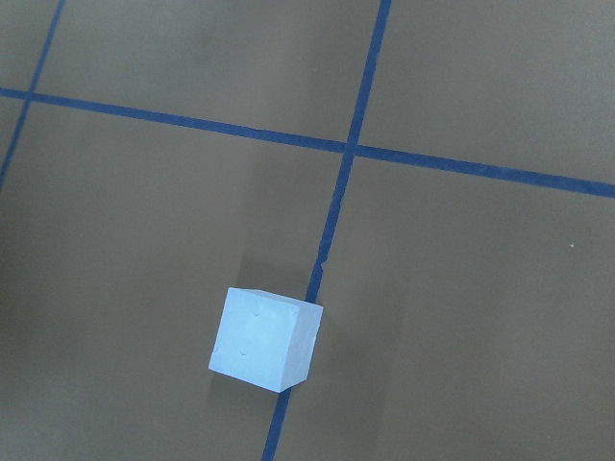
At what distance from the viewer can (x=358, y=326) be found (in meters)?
0.360

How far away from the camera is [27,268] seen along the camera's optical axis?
1.576ft

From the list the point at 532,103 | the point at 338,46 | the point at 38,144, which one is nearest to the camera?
the point at 532,103

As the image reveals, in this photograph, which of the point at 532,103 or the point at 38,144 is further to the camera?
the point at 38,144

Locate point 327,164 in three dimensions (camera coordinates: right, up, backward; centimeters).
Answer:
(1.7, 5.6, -39.0)

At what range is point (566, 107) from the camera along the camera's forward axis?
13.21 inches

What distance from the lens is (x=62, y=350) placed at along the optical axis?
447mm

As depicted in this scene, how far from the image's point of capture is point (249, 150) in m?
0.416

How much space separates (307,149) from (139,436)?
0.994 feet

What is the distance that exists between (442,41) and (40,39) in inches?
18.53

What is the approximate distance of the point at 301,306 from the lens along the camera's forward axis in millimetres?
322

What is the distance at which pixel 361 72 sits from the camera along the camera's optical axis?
39.3 centimetres

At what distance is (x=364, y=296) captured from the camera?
362 mm

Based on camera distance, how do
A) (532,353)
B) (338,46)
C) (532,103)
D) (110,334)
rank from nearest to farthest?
(532,353) → (532,103) → (338,46) → (110,334)

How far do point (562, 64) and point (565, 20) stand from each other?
37mm

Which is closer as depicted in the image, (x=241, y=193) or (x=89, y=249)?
(x=241, y=193)

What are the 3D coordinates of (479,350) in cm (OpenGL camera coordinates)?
(12.8, -9.0, -32.9)

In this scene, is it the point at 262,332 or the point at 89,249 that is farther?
the point at 89,249

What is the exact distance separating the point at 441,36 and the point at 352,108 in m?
0.094

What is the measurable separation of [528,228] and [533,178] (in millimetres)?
39

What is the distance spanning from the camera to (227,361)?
12.77 inches

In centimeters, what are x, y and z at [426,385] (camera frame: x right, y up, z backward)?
(9.0, -11.9, -33.7)

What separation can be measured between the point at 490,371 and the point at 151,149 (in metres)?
0.370
